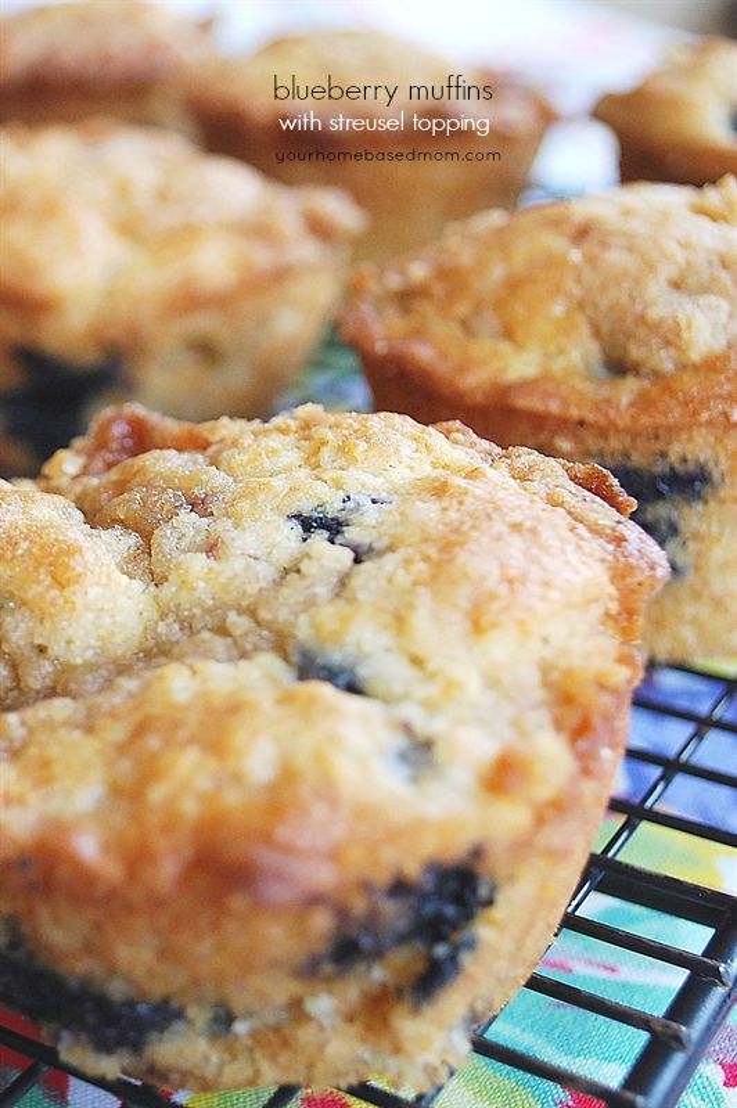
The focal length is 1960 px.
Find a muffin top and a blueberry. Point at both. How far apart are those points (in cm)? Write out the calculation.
Muffin top: at (362, 75), depth ≈ 36.0 cm
Blueberry: at (413, 924), depth ≈ 20.7 cm
Gap across the image ≈ 12.7 cm
Depth gap = 36.0 − 20.7 = 15.3 cm
Distance = √(gap across the image² + depth gap²) = √(12.7² + 15.3²) = 19.9 cm
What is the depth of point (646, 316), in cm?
26.0
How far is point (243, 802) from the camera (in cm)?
20.2
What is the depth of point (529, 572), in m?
0.218
